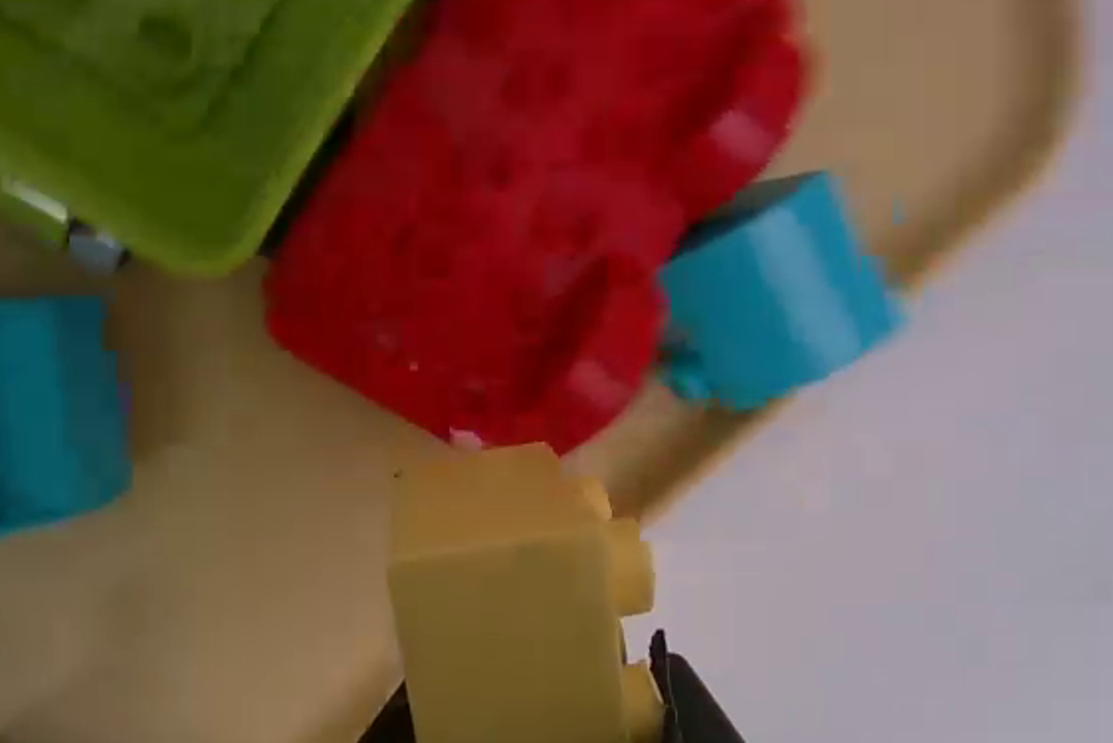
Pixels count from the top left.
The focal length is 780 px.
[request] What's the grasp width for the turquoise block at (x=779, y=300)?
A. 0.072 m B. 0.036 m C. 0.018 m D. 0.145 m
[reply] B. 0.036 m
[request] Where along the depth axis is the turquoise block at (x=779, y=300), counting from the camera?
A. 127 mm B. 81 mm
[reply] A. 127 mm
